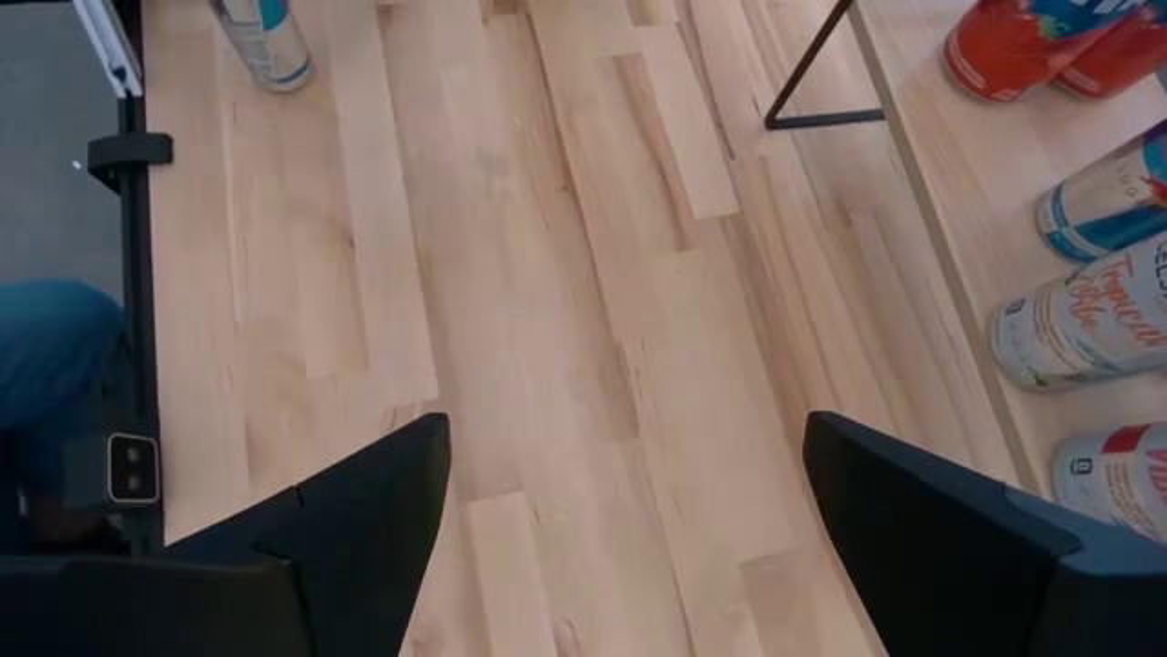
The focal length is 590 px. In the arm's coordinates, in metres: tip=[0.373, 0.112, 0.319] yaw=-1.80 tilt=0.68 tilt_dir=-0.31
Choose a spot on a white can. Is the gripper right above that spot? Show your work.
White can: at (1107, 464)
Spot straight below the gripper: (562, 503)
Gap right in the picture ≈ 0.251 m
Gap up in the picture ≈ 0.011 m
Picture right, in the arm's axes = (cos(yaw), sin(yaw)) = (cos(-1.80), sin(-1.80)) = (-0.227, -0.974)
Picture up, in the arm's axes = (-sin(yaw), cos(yaw)) = (0.974, -0.227)
Move = gap right × picture right + gap up × picture up = 0.251 × (-0.227, -0.974) + 0.011 × (0.974, -0.227) = (-0.046, -0.247) m
Goal = tip + move = (0.373, 0.112) + (-0.046, -0.247) = (0.327, -0.135) m
Length of the move = √((-0.046)² + (-0.247)²) = 0.251 m
Lined up (within 0.02 m)? 0.251 ≥ 0.02, so no
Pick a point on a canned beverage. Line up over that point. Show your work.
Canned beverage: at (1076, 334)
Spot straight below the gripper: (562, 503)
Gap right in the picture ≈ 0.232 m
Gap up in the picture ≈ 0.069 m
Picture right, in the arm's axes = (cos(yaw), sin(yaw)) = (cos(-1.80), sin(-1.80)) = (-0.227, -0.974)
Picture up, in the arm's axes = (-sin(yaw), cos(yaw)) = (0.974, -0.227)
Move = gap right × picture right + gap up × picture up = 0.232 × (-0.227, -0.974) + 0.069 × (0.974, -0.227) = (0.015, -0.242) m
Goal = tip + move = (0.373, 0.112) + (0.015, -0.242) = (0.388, -0.130) m
Length of the move = √(0.015² + (-0.242)²) = 0.242 m
Lined up before the move (within 0.02 m)? 0.242 ≥ 0.02, so no
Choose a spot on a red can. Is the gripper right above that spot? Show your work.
Red can: at (1124, 57)
Spot straight below the gripper: (562, 503)
Gap right in the picture ≈ 0.326 m
Gap up in the picture ≈ 0.251 m
Picture right, in the arm's axes = (cos(yaw), sin(yaw)) = (cos(-1.80), sin(-1.80)) = (-0.227, -0.974)
Picture up, in the arm's axes = (-sin(yaw), cos(yaw)) = (0.974, -0.227)
Move = gap right × picture right + gap up × picture up = 0.326 × (-0.227, -0.974) + 0.251 × (0.974, -0.227) = (0.170, -0.375) m
Goal = tip + move = (0.373, 0.112) + (0.170, -0.375) = (0.543, -0.263) m
Length of the move = √(0.170² + (-0.375)²) = 0.412 m
Lined up (within 0.02 m)? 0.412 ≥ 0.02, so no
